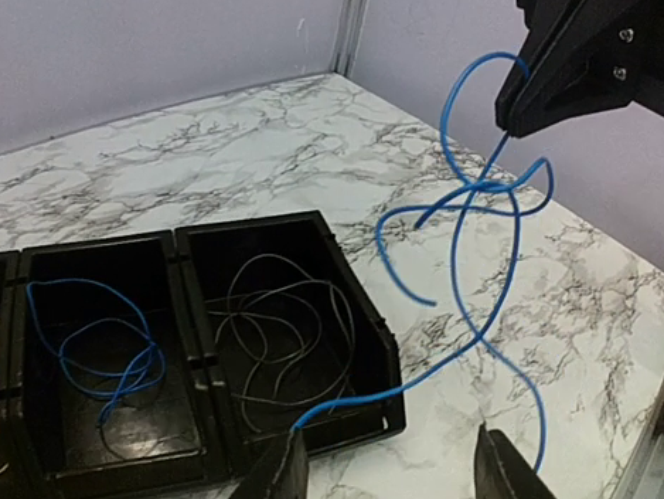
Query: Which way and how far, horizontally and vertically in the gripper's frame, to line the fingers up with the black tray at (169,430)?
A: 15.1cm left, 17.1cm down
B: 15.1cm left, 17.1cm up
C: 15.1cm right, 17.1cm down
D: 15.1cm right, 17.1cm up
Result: A
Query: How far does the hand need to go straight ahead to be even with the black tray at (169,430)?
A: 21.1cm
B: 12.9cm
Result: B
